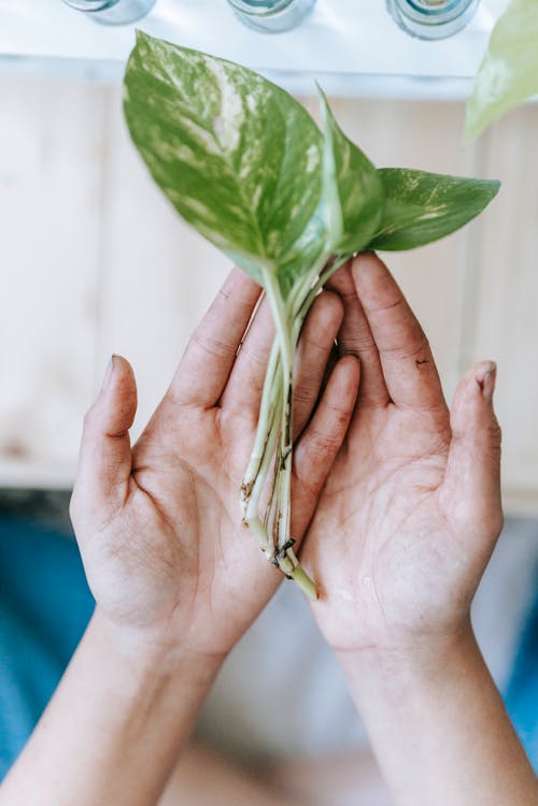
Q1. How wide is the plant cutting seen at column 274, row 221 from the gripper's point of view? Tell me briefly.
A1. Best guess: 12.8cm.

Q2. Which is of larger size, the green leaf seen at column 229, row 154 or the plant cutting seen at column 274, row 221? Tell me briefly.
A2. The plant cutting.

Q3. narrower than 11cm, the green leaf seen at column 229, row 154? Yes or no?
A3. Yes.

